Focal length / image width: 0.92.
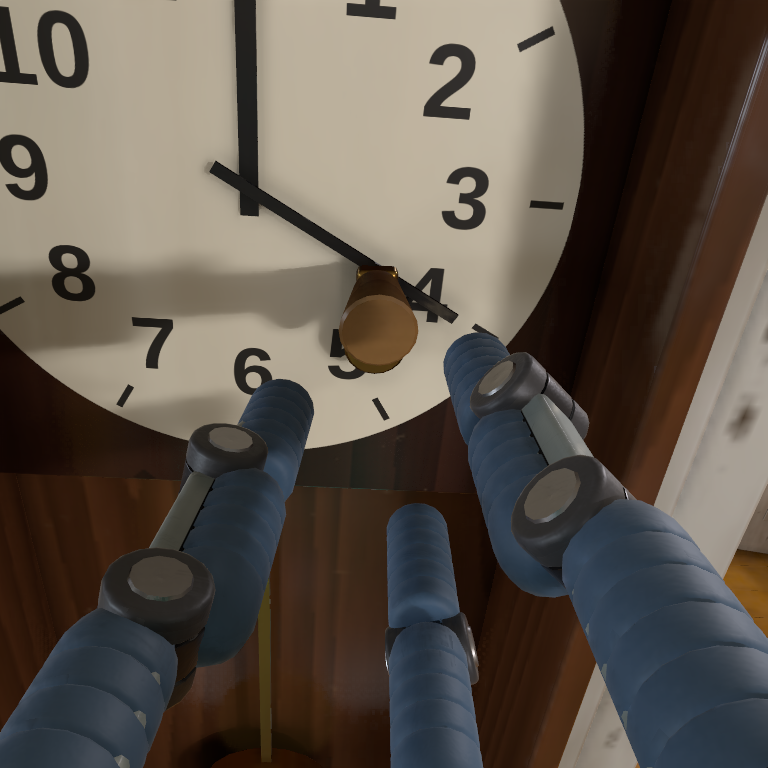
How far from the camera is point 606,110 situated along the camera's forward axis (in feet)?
0.743

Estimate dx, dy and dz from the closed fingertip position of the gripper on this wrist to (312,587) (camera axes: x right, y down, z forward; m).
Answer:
(-0.043, 0.099, 0.240)

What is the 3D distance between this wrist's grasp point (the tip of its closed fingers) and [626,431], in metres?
0.098

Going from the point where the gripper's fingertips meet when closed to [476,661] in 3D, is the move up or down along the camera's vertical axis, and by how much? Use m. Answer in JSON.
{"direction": "down", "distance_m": 0.041}

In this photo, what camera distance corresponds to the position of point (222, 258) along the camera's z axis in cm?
24.9

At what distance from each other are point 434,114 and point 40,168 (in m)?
0.129

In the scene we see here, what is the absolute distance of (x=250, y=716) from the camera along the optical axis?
46.8cm

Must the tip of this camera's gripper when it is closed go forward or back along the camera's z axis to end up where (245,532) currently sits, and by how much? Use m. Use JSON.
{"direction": "back", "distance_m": 0.053}

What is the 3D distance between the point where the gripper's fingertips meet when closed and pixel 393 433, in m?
0.125

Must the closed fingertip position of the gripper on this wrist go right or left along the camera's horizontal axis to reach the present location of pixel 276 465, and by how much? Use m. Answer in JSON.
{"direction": "left", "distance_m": 0.023}

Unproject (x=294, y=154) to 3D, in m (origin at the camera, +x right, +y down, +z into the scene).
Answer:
(-0.029, -0.074, 0.231)

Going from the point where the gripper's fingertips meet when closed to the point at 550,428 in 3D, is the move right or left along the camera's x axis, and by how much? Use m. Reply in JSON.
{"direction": "right", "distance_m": 0.024}

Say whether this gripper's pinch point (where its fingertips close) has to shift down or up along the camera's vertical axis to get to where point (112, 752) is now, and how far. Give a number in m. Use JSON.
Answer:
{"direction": "down", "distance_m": 0.021}

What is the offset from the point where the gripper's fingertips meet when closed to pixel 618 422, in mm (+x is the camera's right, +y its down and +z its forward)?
(76, -5, 69)

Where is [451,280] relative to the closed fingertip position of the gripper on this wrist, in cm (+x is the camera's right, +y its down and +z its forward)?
(2.2, -5.5, 8.9)

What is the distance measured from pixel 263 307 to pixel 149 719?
0.622 ft

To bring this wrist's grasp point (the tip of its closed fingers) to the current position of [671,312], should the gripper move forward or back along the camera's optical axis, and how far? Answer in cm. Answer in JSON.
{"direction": "forward", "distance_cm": 3.6}

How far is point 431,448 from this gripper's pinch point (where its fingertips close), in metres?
0.131

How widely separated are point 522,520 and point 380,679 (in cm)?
39.8

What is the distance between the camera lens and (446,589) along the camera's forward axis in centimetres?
15.6
